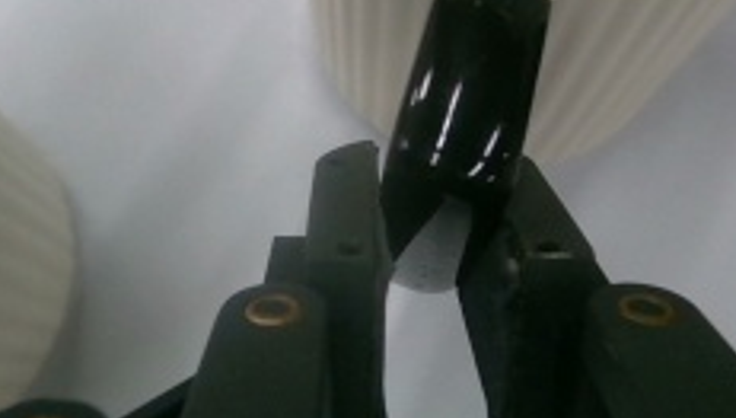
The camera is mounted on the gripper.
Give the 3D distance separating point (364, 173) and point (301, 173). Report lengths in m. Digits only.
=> 0.071
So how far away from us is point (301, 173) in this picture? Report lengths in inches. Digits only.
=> 6.5
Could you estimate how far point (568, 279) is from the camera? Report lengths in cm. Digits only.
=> 7.6
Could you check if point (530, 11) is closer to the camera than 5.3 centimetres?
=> No
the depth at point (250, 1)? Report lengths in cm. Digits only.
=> 17.7
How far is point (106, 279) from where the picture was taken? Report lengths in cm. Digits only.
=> 15.6
